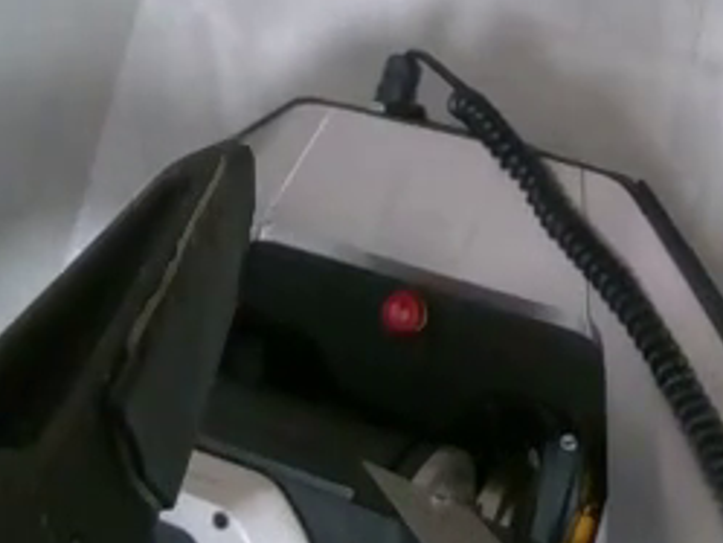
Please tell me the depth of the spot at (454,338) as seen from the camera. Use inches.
23.7 inches
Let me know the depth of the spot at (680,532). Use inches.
21.3 inches
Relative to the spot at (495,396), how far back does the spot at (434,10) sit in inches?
10.9 inches
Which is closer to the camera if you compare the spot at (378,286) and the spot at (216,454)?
the spot at (216,454)
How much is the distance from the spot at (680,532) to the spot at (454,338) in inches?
7.0 inches
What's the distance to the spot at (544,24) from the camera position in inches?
32.6 inches
